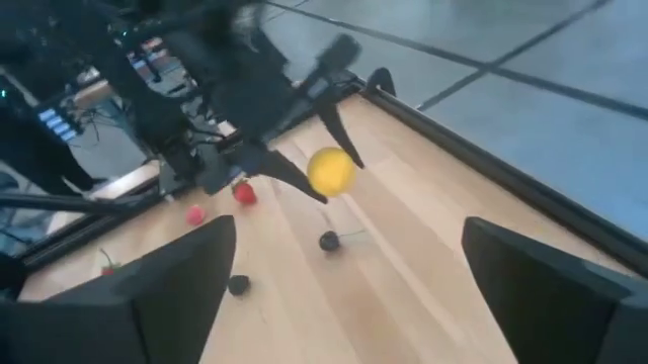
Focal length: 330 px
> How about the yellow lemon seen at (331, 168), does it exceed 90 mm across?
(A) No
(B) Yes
A
